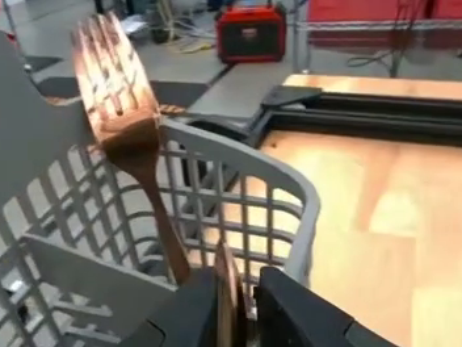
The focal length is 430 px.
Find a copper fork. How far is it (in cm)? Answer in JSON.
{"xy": [117, 95], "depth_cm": 15.3}
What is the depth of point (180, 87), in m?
2.742
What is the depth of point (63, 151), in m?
0.161
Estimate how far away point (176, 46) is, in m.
3.411
